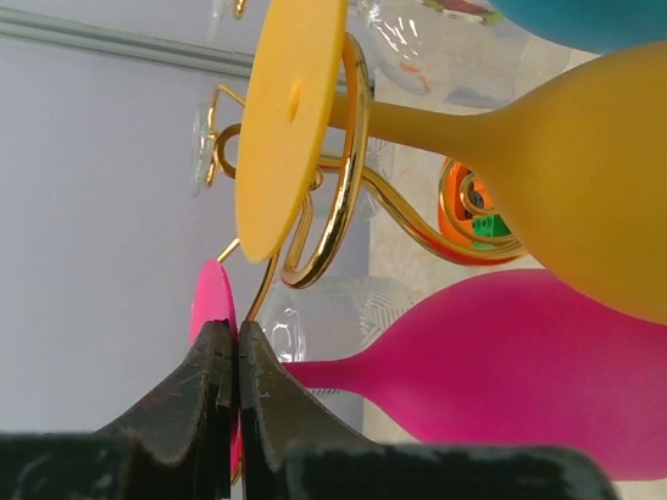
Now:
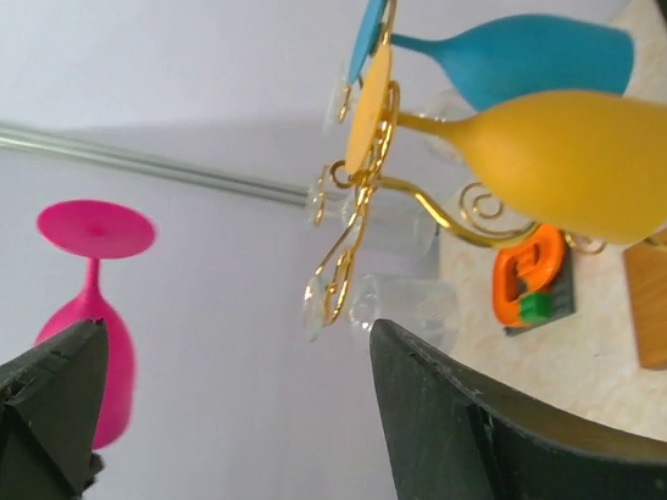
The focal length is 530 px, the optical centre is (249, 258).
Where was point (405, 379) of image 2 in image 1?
on the gripper
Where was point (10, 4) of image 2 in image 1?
out of view
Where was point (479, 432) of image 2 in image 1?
on the gripper
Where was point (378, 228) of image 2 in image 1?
hidden
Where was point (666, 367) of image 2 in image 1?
hidden
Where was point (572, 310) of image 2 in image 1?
hidden
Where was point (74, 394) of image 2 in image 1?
on the gripper
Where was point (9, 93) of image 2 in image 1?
out of view
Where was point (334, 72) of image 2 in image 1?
out of view
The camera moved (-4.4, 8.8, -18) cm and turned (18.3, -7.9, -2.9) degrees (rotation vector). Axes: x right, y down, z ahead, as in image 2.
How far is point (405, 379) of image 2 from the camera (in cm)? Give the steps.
Match in image 1: it moves with the camera, so can't triangulate
Estimated depth ~ 11.8 cm
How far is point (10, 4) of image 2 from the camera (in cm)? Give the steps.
Match in image 1: out of view, so can't triangulate
Estimated depth ~ 76.9 cm
